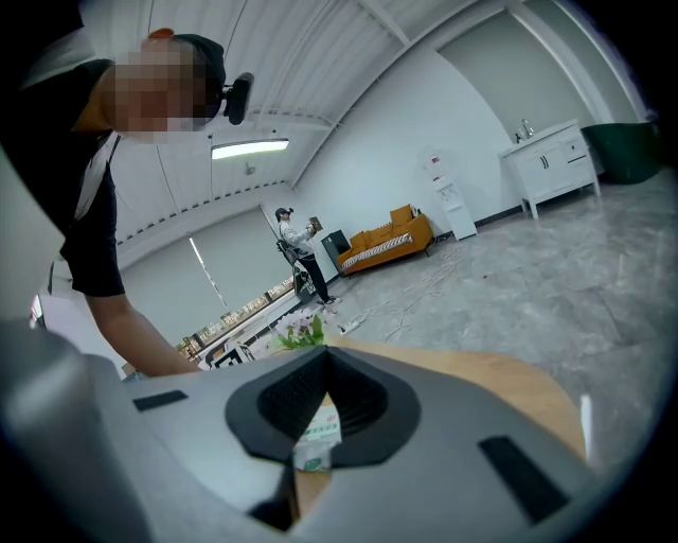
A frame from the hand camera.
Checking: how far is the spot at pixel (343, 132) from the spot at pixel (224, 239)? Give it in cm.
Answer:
316.4 centimetres
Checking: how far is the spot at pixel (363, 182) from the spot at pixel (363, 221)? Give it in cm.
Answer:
73.1 centimetres
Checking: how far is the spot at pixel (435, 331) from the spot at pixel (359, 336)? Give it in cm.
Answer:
63.5 centimetres
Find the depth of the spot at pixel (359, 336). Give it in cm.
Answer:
131.5 centimetres
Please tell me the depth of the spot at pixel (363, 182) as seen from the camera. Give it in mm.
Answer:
2662 millimetres
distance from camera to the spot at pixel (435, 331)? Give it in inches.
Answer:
34.3 inches
